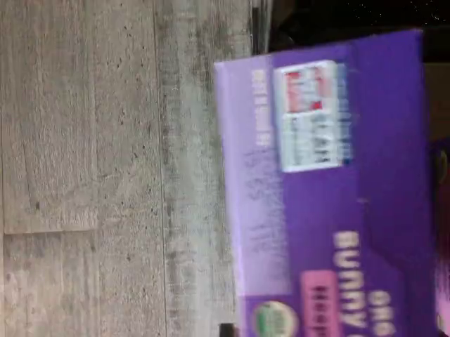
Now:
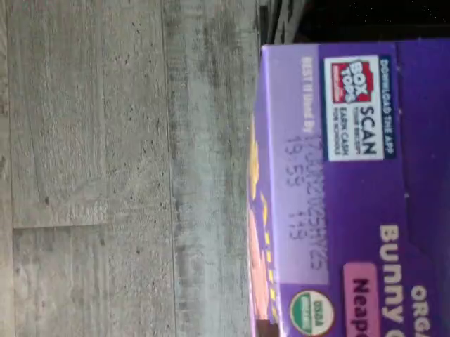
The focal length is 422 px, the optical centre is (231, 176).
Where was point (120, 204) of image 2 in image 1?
[111, 210]
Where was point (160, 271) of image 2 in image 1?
[151, 278]
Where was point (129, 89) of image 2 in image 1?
[120, 93]
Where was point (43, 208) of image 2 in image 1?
[34, 214]
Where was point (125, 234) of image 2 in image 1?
[116, 240]
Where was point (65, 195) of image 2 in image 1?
[56, 200]
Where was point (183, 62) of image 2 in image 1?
[176, 65]
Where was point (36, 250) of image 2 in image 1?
[26, 256]
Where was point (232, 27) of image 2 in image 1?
[225, 29]
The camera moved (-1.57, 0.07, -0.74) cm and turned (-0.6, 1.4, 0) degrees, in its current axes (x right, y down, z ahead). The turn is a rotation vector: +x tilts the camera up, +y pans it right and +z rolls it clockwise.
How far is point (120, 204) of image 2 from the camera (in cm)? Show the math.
In image 1: (111, 210)
Lens distortion: small
Without the rotation = (111, 210) rotated by (0.6, -1.4, 0) degrees = (100, 206)
Shift in x = 100 - 120 = -20 px
Pixels from centre = 100 - 231 = -131 px
Depth = (focal length · move right - pixels from centre · move ahead) / shift = (422 · (-1.57) - (-131) · (-0.74)) / (-20) = (-662.54 - 96.94) / (-20) = -759.48 / (-20) = 38.0 cm
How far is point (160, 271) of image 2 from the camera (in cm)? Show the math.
In image 1: (151, 278)
Lens distortion: small
Without the rotation = (151, 278) rotated by (0.6, -1.4, 0) degrees = (140, 274)
Shift in x = 140 - 160 = -20 px
Pixels from centre = 140 - 231 = -91 px
Depth = (focal length · move right - pixels from centre · move ahead) / shift = (422 · (-1.57) - (-91) · (-0.74)) / (-20) = (-662.54 - 67.34) / (-20) = -729.88 / (-20) = 36.5 cm
